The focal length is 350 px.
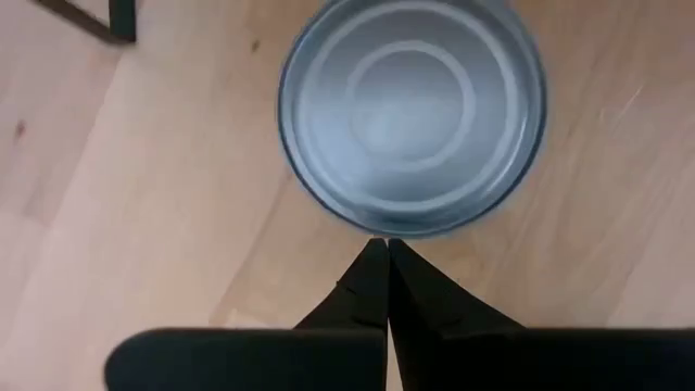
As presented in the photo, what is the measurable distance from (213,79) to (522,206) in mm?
144

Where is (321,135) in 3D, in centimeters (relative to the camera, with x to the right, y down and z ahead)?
(-1.1, -2.5, 13.7)

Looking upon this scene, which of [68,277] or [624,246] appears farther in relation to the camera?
[68,277]

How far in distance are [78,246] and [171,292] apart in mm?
50

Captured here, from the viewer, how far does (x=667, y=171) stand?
13.9cm

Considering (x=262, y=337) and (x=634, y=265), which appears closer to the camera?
(x=262, y=337)

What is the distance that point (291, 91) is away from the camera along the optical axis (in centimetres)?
13.6

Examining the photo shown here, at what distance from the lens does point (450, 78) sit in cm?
13.2

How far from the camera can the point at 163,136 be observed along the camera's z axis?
15.8cm

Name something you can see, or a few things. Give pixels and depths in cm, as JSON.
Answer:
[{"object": "silvery tin", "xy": [412, 113], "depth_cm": 13.4}]

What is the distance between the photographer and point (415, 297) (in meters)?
0.070

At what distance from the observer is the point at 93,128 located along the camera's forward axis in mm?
162

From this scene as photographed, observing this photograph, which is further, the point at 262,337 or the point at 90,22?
the point at 90,22

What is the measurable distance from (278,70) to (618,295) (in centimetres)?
17.1

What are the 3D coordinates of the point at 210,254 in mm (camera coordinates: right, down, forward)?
(-63, 25, 157)

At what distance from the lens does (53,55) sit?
16.3 centimetres

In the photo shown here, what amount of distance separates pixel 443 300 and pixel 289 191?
10.0 centimetres

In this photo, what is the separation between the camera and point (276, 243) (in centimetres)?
15.4
